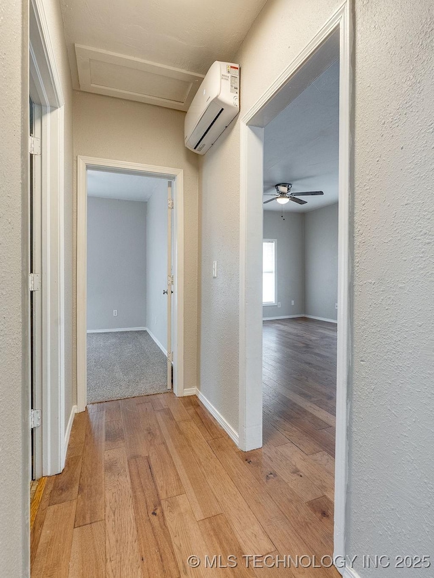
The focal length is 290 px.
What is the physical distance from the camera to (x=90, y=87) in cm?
233

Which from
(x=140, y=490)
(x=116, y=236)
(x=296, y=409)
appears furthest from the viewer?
(x=116, y=236)

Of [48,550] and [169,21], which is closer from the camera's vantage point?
[48,550]

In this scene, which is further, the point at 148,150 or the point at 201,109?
the point at 148,150

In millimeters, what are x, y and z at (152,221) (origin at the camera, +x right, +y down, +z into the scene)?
(-1217, -1262, 5434)

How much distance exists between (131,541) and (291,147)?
13.1 ft

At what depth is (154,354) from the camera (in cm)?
411

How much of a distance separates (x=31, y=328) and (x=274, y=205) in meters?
6.00

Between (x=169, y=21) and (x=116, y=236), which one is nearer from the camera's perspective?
(x=169, y=21)

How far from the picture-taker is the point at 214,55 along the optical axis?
2.03m

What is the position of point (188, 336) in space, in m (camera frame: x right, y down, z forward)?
(-0.27, 0.45, 2.73)

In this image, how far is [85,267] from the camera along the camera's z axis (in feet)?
7.94

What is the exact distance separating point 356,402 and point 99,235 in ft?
18.7

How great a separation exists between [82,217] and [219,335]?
1496mm

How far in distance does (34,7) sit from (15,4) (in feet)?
1.15

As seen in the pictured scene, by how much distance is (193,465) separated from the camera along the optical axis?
5.63 ft

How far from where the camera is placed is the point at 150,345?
470 centimetres

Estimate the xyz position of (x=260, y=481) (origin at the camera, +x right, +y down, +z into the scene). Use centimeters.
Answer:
(24, 106, 159)

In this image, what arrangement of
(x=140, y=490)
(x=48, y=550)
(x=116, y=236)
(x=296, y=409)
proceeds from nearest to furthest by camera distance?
(x=48, y=550), (x=140, y=490), (x=296, y=409), (x=116, y=236)

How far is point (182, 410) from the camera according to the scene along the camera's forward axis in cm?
244

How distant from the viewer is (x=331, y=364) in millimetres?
3686

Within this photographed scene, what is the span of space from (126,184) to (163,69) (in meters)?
3.04

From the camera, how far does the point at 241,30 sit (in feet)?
5.97
